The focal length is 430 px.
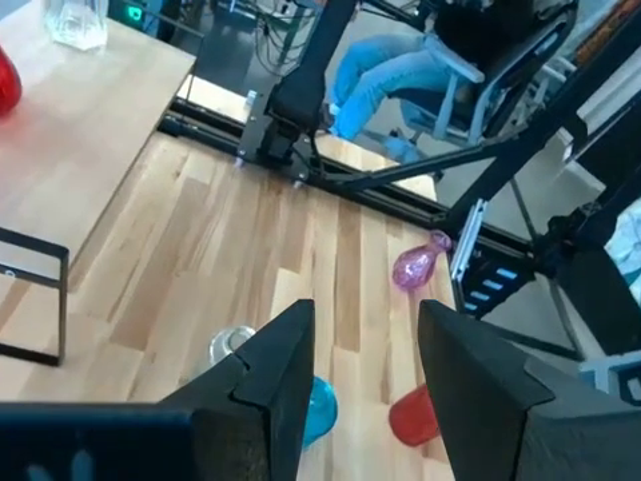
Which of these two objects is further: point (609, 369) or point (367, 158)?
point (609, 369)

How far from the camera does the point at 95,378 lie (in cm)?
44.1

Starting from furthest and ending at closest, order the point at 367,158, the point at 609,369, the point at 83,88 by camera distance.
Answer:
the point at 609,369 > the point at 367,158 > the point at 83,88

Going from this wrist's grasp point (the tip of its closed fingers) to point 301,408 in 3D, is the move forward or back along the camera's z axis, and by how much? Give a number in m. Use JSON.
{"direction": "back", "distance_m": 0.023}

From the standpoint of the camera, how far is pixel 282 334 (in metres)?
0.083

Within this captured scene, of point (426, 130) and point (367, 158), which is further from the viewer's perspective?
point (426, 130)

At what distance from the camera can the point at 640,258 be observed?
82.07 inches

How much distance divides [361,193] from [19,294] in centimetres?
53.9

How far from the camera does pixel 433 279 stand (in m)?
0.756

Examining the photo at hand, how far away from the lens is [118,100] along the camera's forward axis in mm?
494

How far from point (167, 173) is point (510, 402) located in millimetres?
664

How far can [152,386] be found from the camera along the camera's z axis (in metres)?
0.458

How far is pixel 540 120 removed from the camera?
675 mm

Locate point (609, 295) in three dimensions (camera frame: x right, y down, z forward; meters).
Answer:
(1.526, 0.292, 2.215)

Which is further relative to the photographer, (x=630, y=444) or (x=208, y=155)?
(x=208, y=155)

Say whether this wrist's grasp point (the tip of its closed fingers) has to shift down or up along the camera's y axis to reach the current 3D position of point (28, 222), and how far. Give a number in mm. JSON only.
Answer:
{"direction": "up", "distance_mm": 35}

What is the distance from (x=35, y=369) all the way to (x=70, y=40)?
1.223ft

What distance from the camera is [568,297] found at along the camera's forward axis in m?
2.442

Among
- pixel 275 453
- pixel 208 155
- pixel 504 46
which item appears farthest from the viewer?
pixel 504 46

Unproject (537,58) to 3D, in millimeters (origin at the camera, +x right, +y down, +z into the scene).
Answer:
(894, -751, 1746)

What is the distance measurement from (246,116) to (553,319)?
219.2 cm

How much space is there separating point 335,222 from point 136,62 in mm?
379

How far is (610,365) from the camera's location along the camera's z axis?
1262 mm

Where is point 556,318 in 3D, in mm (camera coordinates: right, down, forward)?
(1311, 434, 2347)

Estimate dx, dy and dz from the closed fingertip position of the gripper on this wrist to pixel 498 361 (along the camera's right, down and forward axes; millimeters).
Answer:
(17, 0, -37)

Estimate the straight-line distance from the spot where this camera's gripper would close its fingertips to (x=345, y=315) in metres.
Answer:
0.524

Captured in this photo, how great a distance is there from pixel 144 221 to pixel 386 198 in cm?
43.9
